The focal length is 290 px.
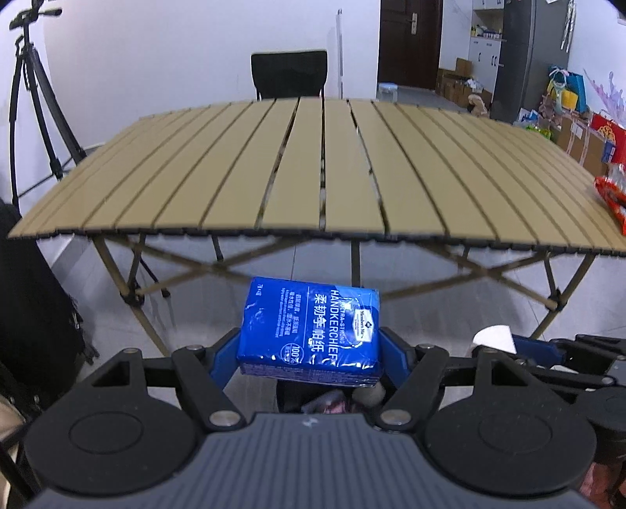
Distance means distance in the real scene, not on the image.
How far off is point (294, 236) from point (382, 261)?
71.8cm

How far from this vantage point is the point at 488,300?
80.6 centimetres

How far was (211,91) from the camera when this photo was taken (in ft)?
5.393

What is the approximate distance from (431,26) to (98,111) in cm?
401.7

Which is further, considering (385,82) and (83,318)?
(385,82)

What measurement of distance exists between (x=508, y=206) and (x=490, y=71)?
371.1 centimetres

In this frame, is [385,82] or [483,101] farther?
[385,82]

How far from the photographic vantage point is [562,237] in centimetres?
25.5

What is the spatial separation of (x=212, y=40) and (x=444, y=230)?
194.1 centimetres

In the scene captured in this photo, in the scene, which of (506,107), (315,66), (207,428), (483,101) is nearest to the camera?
(207,428)

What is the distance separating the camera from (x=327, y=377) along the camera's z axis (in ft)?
0.429

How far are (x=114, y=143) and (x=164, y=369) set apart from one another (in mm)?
679

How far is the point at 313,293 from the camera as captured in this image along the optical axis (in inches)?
5.96

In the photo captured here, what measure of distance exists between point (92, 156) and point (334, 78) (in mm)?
1561

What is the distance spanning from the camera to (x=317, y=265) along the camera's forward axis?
0.932m

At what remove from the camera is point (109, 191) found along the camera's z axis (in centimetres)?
34.0

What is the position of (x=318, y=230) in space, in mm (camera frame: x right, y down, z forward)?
(6, -29, 261)

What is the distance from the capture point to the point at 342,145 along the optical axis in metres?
0.412

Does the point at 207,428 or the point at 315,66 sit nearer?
the point at 207,428

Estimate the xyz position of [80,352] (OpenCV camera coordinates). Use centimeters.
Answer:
(-65.8, 25.5, 60.8)

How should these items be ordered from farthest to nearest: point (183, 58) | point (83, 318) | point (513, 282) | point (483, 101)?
1. point (483, 101)
2. point (183, 58)
3. point (83, 318)
4. point (513, 282)

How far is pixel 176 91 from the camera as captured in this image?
162.2cm

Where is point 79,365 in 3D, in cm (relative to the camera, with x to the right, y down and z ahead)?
(-70.6, 31.3, 63.5)
